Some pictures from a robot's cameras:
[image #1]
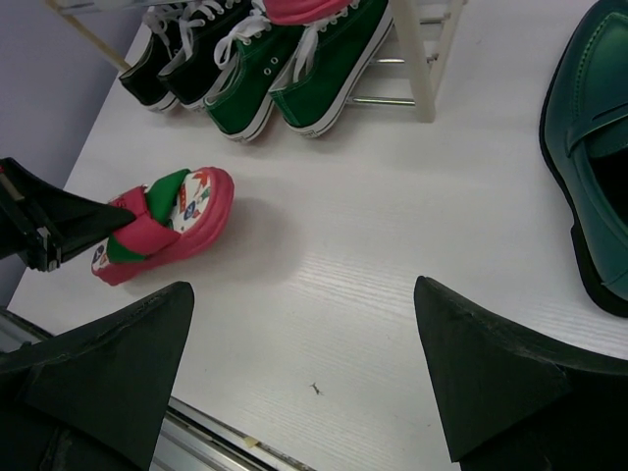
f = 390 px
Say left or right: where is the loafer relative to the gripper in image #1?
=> right
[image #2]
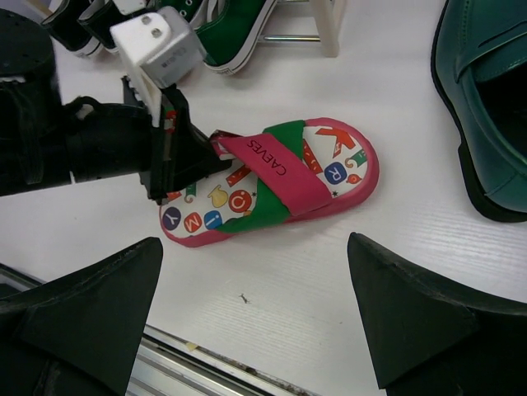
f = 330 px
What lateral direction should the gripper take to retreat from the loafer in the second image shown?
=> left
